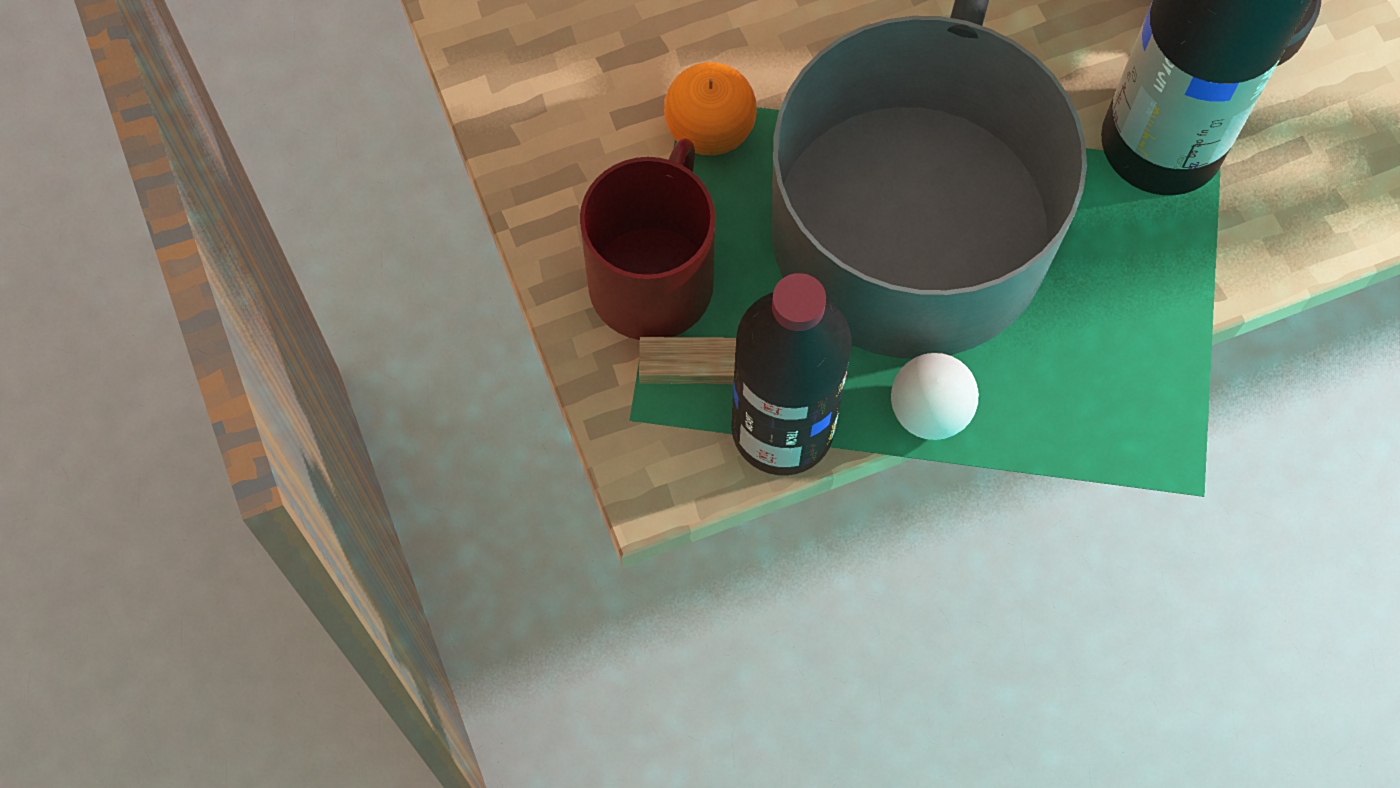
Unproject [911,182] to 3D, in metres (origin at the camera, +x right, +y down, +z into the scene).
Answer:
(0.148, -0.148, 1.343)

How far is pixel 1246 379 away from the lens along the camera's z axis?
2147 mm

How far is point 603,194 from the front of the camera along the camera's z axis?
4.113 ft

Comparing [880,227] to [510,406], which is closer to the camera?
[880,227]

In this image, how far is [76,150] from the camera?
2243 mm

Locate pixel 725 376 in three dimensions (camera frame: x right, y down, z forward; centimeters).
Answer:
(1.7, -1.2, 128.0)

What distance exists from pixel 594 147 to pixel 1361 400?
3.737ft

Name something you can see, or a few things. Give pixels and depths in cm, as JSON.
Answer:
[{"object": "block", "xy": [686, 360], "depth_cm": 128.2}, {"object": "mug", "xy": [649, 238], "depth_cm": 132.7}]

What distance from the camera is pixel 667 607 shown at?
6.734 feet

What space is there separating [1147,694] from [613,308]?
990mm

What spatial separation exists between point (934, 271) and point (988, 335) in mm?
61

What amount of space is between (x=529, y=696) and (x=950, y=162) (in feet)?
2.942

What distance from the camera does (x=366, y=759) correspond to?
6.544 ft

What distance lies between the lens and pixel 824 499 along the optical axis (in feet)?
6.876

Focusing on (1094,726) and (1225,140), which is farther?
(1094,726)

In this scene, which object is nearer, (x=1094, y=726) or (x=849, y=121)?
(x=849, y=121)

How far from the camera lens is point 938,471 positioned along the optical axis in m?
2.107

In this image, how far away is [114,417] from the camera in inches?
83.73
